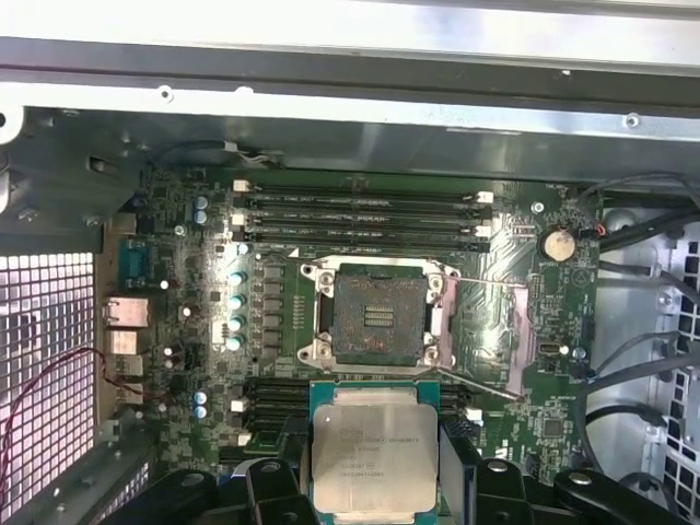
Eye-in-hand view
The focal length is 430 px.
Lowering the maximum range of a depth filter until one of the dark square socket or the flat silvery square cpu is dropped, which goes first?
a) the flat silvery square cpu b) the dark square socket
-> b)
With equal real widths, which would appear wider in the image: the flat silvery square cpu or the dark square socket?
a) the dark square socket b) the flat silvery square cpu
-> b)
